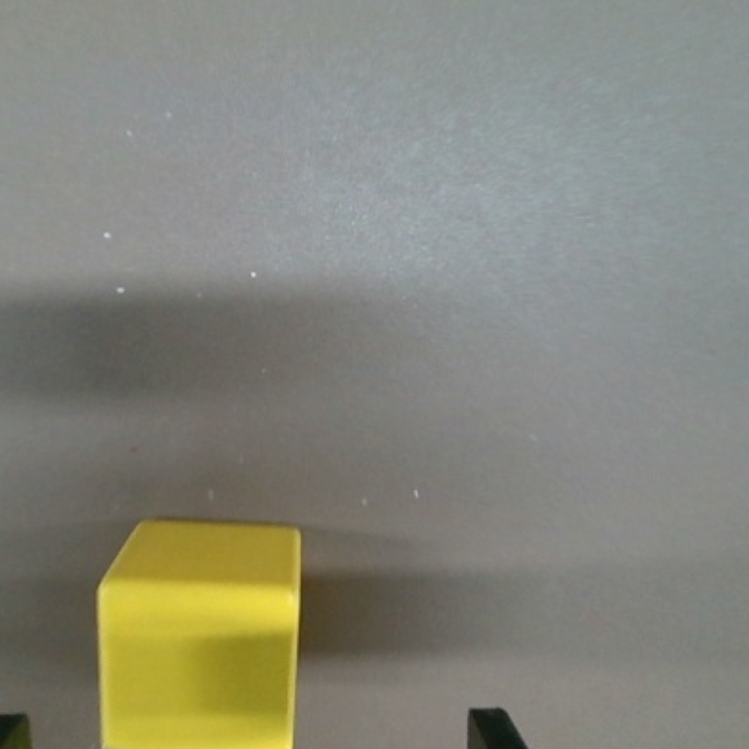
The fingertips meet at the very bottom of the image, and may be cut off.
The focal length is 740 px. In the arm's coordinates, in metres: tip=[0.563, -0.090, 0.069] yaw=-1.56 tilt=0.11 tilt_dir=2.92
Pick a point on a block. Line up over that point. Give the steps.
Block: at (200, 596)
Going straight down, the gripper lands at: (258, 672)
Error right in the image ≈ -0.014 m
Error up in the image ≈ 0.021 m
Image right, in the arm's axes = (cos(yaw), sin(yaw)) = (cos(-1.56), sin(-1.56)) = (0.011, -1.000)
Image up, in the arm's axes = (-sin(yaw), cos(yaw)) = (1.000, 0.011)
Move = error right × image right + error up × image up = -0.014 × (0.011, -1.000) + 0.021 × (1.000, 0.011) = (0.021, 0.014) m
Target = tip + move = (0.563, -0.090) + (0.021, 0.014) = (0.584, -0.076) m
Distance to move = √(0.021² + 0.014²) = 0.025 m
Lined up before the move (within 0.02 m)? 0.025 ≥ 0.02, so no
